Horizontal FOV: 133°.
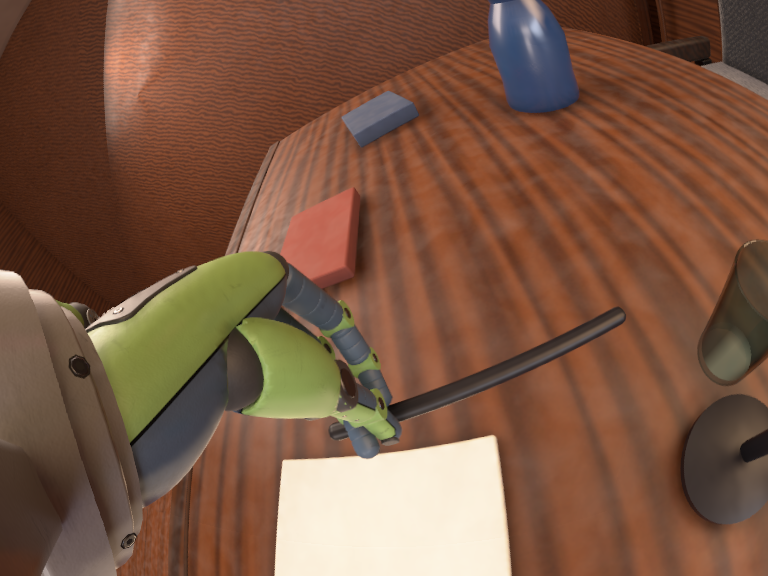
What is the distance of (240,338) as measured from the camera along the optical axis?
0.252 feet

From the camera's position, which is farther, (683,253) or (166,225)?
(166,225)

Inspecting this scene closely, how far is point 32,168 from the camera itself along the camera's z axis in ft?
5.188

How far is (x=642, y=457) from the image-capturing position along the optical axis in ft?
0.557

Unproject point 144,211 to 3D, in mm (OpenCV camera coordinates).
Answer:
(-2009, -642, 2211)

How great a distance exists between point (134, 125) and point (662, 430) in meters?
2.842

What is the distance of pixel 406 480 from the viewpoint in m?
0.242

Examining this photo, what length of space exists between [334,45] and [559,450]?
2.211 meters

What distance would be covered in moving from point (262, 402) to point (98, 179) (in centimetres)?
308.8

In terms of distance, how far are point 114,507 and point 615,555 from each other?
277 mm

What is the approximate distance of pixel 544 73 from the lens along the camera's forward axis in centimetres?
43.0

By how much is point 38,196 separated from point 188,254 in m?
1.780

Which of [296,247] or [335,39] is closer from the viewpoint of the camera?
[296,247]

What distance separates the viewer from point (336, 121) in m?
0.987

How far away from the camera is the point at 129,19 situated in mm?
1158

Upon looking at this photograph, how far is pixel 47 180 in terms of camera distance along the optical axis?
67.61 inches

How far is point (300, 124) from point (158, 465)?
2.320 m

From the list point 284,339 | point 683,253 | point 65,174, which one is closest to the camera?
point 284,339

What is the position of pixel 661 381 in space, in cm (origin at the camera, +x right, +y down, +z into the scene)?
(22.4, 7.6, 19.3)

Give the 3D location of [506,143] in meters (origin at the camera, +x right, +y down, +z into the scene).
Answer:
(0.200, -0.236, 0.479)

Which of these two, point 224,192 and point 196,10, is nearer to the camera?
point 196,10

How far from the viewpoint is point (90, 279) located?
2.566 m

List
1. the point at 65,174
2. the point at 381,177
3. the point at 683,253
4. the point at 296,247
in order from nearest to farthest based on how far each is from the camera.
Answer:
the point at 683,253 < the point at 296,247 < the point at 381,177 < the point at 65,174
